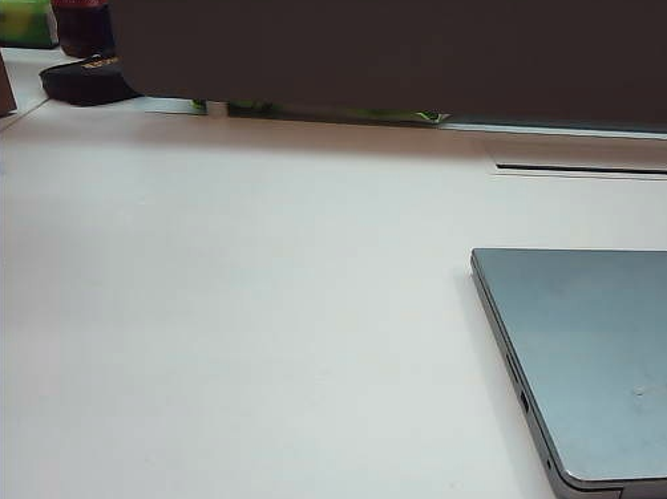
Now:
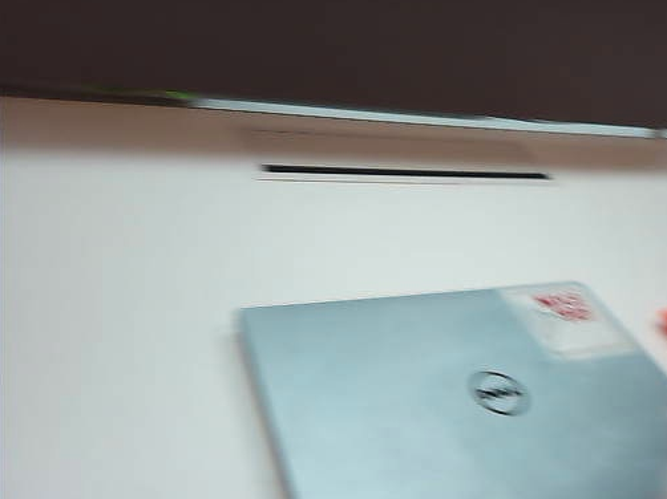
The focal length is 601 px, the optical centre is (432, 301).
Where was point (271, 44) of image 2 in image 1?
[512, 63]
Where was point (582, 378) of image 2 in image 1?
out of view
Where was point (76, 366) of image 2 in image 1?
[340, 283]
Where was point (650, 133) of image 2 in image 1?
out of view
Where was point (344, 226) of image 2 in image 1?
[576, 207]
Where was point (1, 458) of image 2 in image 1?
[279, 333]
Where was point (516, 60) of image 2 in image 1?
out of view
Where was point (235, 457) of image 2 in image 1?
[471, 359]
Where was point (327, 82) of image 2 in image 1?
[561, 98]
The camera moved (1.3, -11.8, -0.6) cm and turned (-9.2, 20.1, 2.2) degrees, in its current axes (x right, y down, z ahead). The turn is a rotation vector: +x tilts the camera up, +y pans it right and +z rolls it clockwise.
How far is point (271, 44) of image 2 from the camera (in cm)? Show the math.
Match in image 1: (512, 63)
Lens distortion: small
With the camera's turn undone = (512, 63) rotated by (9.2, -20.1, -2.2) degrees = (284, -63)
Shift in y = -63 - 44 = -107 px
Pixels from centre = -63 - 301 = -364 px
Depth = (focal length * move down - pixels from centre * move ahead) / shift = (601 * (-11.8) - (-364) * (-0.6)) / (-107) = (-7091.8 - 218.4) / (-107) = -7310.2 / (-107) = 68.3 cm
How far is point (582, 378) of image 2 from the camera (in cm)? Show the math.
Match in image 1: out of view, so can't triangulate
Depth ≈ 47.7 cm
